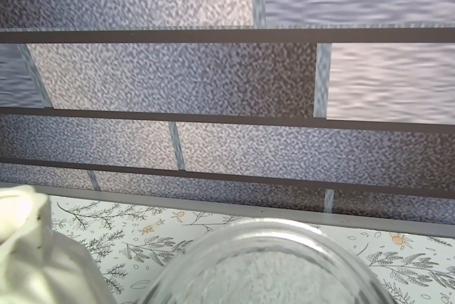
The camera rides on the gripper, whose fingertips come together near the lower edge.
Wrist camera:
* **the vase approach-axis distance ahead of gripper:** 18 millimeters.
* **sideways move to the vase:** Left by 105 millimeters.
